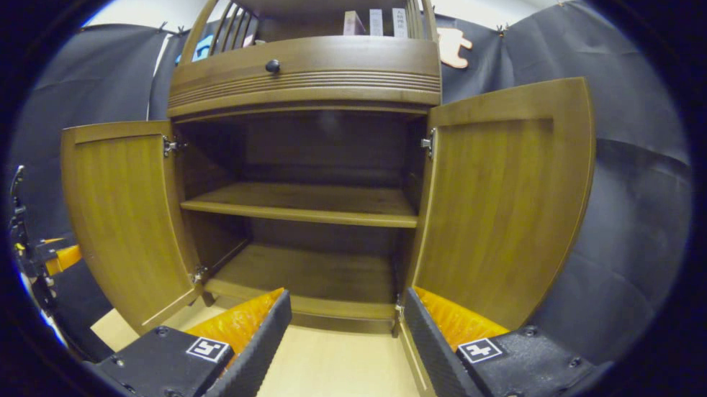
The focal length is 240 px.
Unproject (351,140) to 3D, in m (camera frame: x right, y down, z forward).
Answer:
(-0.005, -0.198, 0.668)

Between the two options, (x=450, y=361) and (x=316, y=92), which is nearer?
(x=450, y=361)

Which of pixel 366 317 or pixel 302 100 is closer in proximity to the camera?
pixel 302 100

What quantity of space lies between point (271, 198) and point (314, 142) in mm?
276

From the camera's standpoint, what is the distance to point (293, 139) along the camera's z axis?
26.50 inches

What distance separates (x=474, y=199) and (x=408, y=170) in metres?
0.348

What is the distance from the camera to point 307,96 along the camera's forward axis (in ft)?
1.089

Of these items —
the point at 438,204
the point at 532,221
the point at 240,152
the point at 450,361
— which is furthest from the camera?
the point at 240,152

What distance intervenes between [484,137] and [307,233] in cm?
66.5

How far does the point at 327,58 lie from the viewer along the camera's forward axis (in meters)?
0.314

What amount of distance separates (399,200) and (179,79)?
0.596m

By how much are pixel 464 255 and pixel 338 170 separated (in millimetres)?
519

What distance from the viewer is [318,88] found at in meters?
0.328

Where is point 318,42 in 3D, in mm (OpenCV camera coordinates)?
(-58, -308, 307)

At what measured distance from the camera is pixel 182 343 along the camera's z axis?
57 millimetres

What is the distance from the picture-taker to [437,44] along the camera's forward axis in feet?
0.970

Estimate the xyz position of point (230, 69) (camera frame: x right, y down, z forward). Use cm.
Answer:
(-23.1, -28.1, 32.1)

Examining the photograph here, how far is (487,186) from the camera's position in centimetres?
20.1

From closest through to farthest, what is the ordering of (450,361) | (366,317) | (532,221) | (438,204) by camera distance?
1. (450,361)
2. (532,221)
3. (438,204)
4. (366,317)

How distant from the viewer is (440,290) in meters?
0.287

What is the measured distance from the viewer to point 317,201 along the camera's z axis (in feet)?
1.574

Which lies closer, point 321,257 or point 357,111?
point 357,111

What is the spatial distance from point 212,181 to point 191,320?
0.471 m
